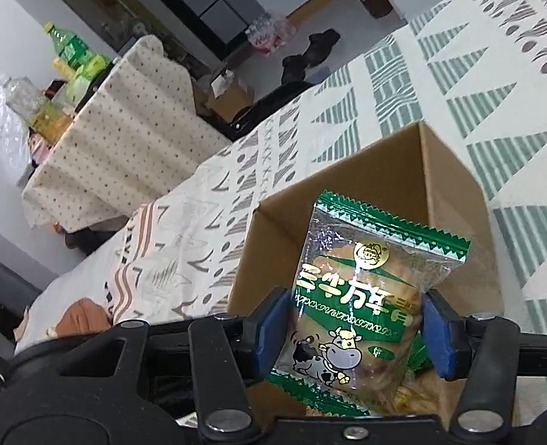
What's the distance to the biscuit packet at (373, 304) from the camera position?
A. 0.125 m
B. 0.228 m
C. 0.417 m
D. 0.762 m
A. 0.125 m
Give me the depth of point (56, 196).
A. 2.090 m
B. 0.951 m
B. 0.951 m
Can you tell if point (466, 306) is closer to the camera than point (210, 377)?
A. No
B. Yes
A. No
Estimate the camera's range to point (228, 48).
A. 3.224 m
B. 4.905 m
A. 3.224 m
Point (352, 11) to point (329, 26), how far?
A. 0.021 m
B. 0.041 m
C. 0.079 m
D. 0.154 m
D. 0.154 m
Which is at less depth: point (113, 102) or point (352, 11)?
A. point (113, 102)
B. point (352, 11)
A. point (113, 102)
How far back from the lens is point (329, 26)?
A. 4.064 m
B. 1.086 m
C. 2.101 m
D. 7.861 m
C. 2.101 m
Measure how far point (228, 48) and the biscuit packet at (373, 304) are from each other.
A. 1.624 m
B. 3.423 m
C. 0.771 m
B. 3.423 m
